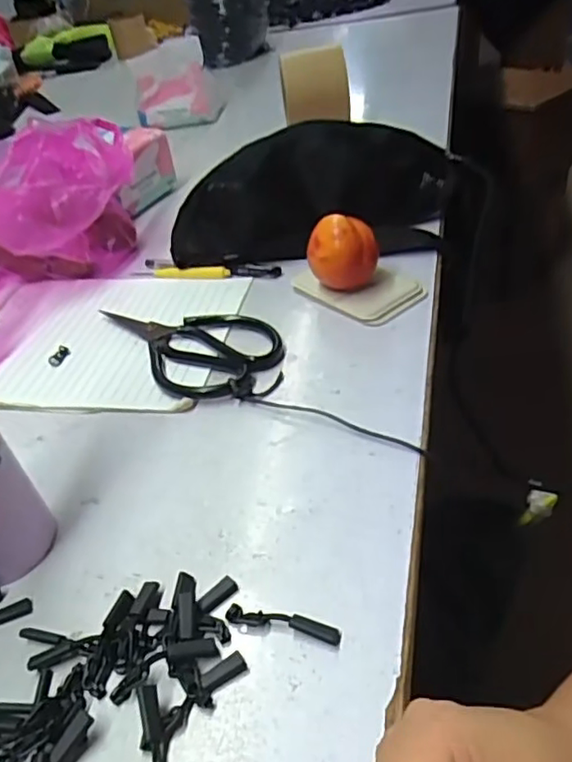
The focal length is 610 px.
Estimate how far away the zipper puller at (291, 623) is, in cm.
30.3
